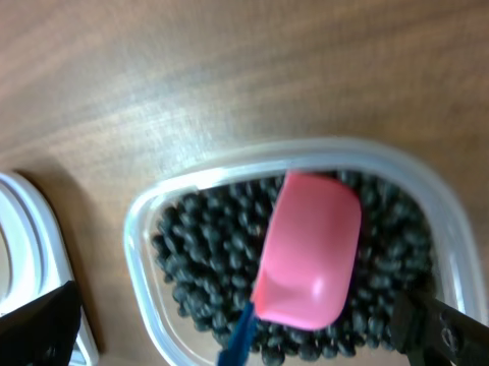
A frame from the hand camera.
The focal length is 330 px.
<question>Figure out if the end effector must move up or down in its own image frame to point at the bowl at [188, 347].
[A] up
[B] down</question>
<answer>[B]</answer>
<question>The gripper needs to line up with the bowl at [188, 347]; what side-to-side move does that take?
[A] left by 3cm
[B] right by 3cm</question>
<answer>[A]</answer>
<question>From the camera, how far is the bowl at [188, 347]?
[A] 10cm
[B] 19cm</question>
<answer>[B]</answer>
